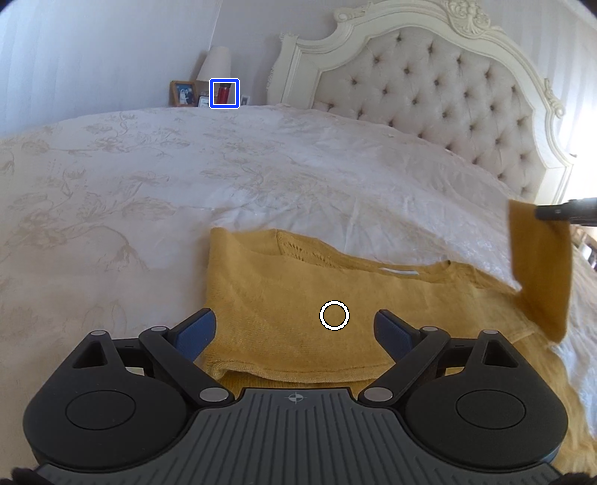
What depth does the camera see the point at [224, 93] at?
119.1 centimetres
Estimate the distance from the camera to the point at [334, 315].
21.1 centimetres
